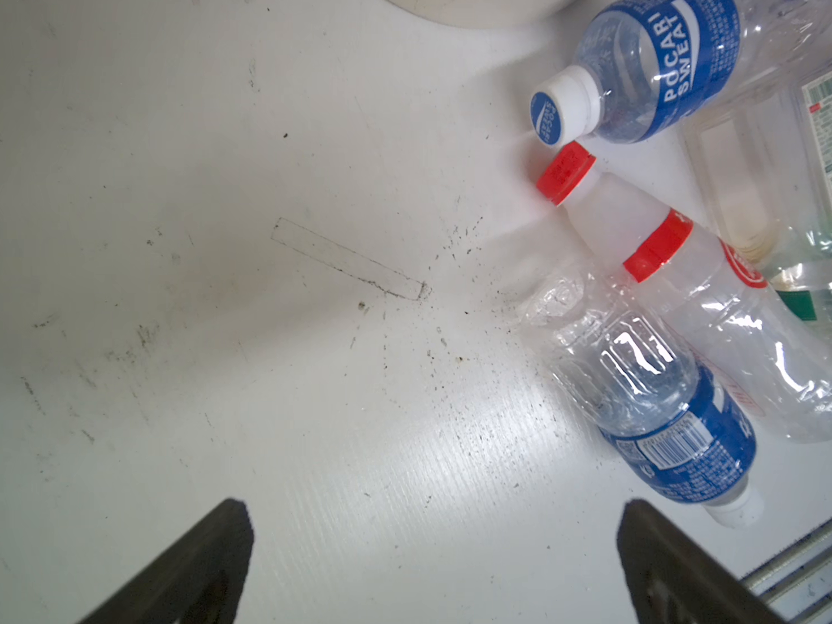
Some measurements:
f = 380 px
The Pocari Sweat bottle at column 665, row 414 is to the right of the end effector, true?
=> yep
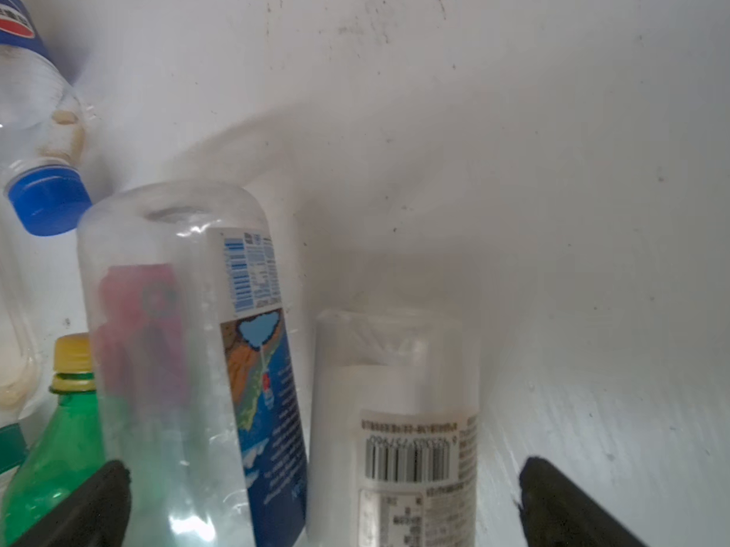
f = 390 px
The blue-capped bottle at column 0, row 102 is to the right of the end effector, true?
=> nope
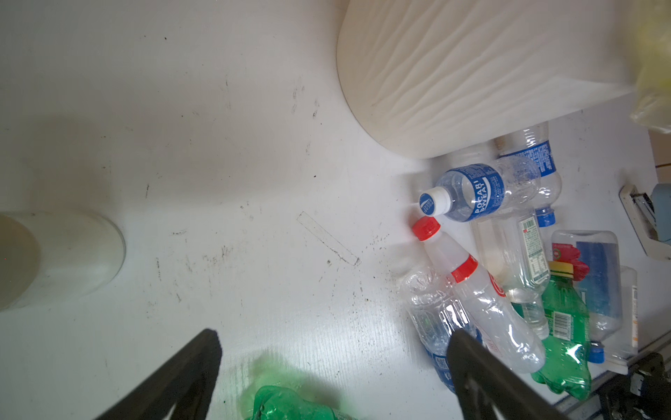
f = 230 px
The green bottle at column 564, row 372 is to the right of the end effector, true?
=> yep
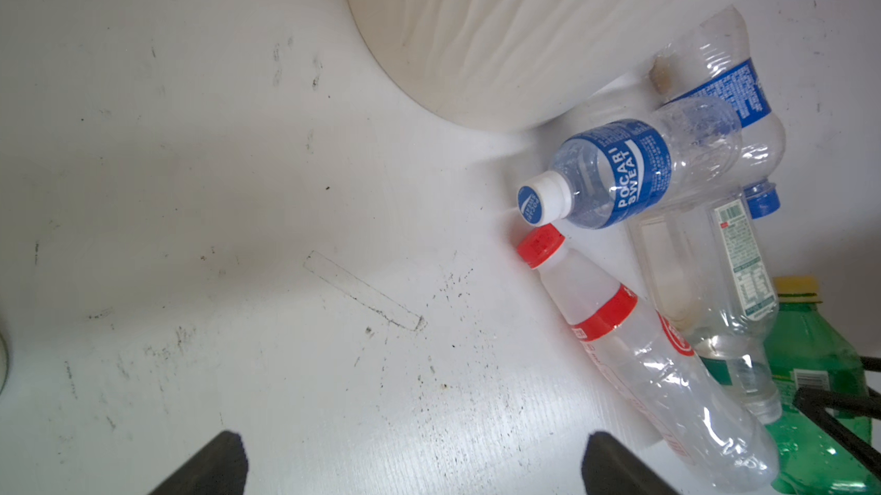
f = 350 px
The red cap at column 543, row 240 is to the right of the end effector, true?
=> yep
